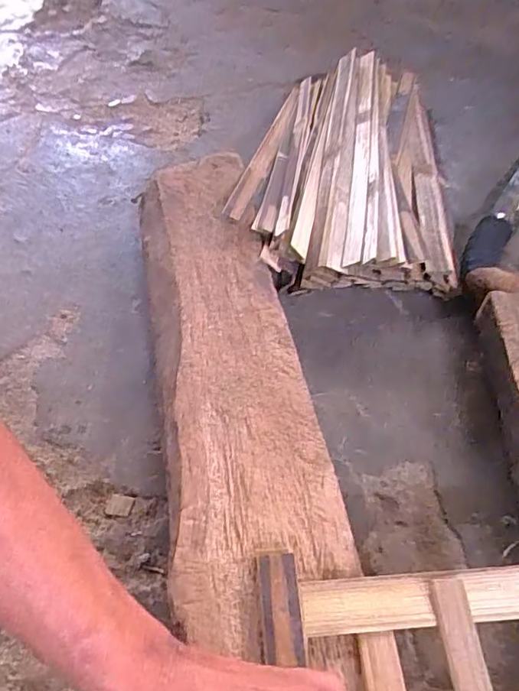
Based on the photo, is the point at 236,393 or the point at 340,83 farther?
the point at 340,83

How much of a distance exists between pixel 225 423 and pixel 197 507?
67 mm

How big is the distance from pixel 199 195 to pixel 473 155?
41.7cm

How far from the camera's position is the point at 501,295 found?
49.4cm

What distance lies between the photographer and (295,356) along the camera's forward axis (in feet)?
1.444

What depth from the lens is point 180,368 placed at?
433 millimetres

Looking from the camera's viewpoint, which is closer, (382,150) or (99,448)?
(99,448)

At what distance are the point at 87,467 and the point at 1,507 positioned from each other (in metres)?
0.215

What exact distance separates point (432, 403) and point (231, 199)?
27.8 centimetres

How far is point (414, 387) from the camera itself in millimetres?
493

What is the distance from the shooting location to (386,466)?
1.449 feet

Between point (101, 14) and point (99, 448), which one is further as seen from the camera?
point (101, 14)

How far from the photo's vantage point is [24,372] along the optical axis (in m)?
0.506

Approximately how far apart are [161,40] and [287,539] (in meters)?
0.813

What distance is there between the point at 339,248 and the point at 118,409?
0.249 meters

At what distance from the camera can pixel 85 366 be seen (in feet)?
1.640

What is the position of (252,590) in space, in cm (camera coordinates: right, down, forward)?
(-0.4, 15.4, 34.0)

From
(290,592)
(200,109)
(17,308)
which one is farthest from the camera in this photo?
(200,109)

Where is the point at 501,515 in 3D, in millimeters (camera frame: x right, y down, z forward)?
(185, 130, 414)

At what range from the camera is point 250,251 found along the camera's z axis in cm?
51.2

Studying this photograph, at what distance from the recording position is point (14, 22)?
102.8cm

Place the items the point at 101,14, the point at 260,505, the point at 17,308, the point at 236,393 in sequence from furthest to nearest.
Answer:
the point at 101,14 > the point at 17,308 > the point at 236,393 > the point at 260,505

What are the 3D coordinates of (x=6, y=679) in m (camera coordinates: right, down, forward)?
(-0.167, 0.222, 0.358)
